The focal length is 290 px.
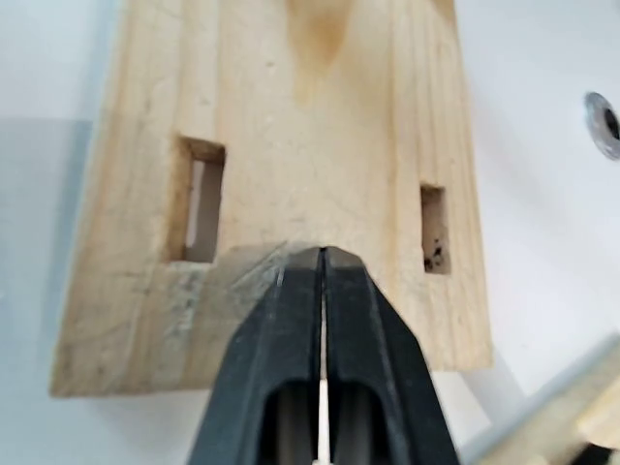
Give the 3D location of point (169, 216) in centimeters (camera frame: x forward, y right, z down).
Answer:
(9.0, -4.4, -0.9)

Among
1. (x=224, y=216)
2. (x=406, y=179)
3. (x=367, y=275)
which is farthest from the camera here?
(x=406, y=179)

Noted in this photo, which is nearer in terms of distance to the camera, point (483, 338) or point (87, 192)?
point (87, 192)

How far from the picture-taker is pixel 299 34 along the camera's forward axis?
112 mm

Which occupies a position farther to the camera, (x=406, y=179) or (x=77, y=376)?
(x=406, y=179)

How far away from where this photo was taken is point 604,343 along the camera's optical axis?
0.18 metres

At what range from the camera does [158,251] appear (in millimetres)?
85

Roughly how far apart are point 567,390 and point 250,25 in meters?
0.23

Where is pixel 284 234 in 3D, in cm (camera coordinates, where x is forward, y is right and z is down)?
(9.8, -1.0, -0.4)

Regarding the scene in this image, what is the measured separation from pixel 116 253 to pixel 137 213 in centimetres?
1.2

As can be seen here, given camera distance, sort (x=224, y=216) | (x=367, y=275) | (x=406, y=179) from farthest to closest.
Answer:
(x=406, y=179) > (x=224, y=216) > (x=367, y=275)

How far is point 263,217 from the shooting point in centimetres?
9.8

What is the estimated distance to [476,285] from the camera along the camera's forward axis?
12.9 centimetres

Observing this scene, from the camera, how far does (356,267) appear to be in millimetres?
76

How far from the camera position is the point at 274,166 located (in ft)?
0.34

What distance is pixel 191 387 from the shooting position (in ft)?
0.28

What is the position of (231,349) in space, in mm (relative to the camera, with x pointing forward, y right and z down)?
(60, -17, 21)

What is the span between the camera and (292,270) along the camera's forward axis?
7.2cm

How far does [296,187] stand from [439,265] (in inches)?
2.69

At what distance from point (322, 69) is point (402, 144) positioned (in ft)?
0.14

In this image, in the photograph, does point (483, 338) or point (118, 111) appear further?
point (483, 338)

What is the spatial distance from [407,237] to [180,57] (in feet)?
0.34

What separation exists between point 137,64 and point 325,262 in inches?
3.37
